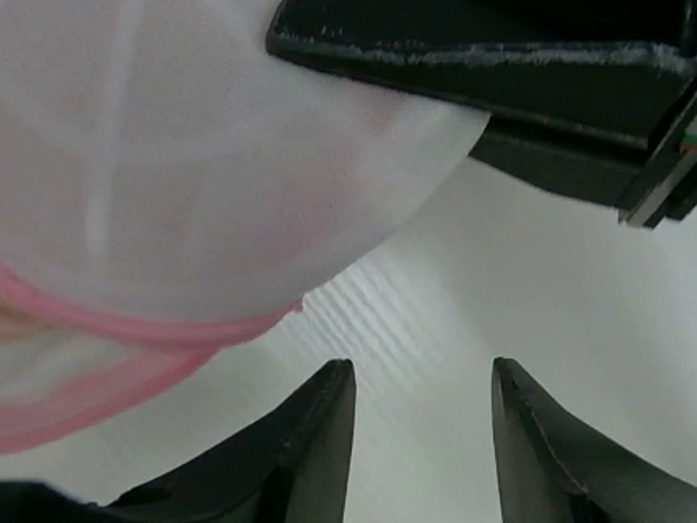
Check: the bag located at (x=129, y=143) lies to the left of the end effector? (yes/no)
yes

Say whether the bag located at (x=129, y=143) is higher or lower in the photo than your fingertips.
higher

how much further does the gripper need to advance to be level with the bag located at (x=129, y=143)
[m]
0.023

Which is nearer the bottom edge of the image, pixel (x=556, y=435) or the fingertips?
pixel (x=556, y=435)

